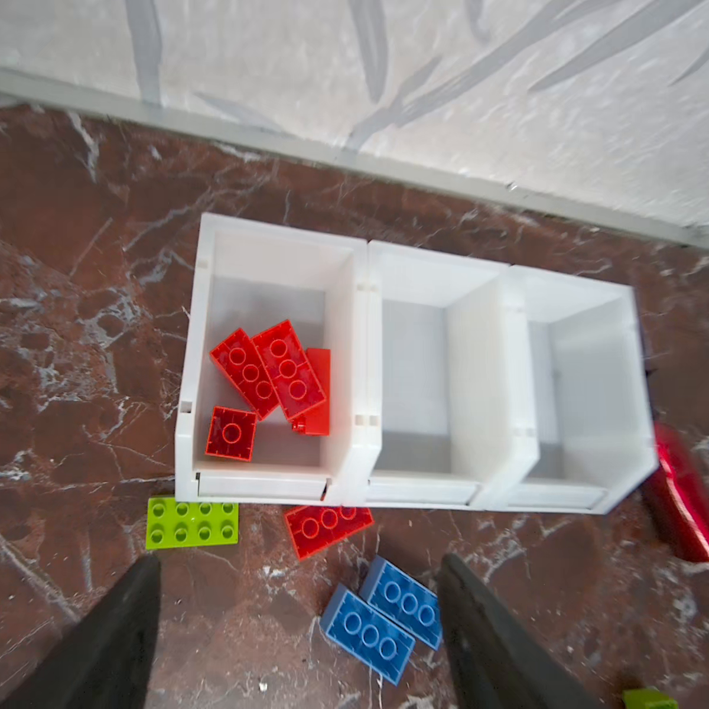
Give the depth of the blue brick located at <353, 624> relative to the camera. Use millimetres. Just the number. 294
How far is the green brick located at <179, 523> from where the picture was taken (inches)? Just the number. 11.1
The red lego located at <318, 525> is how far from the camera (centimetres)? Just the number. 29.9
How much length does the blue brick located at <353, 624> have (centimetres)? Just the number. 7.1
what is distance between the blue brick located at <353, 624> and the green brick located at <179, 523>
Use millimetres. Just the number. 146
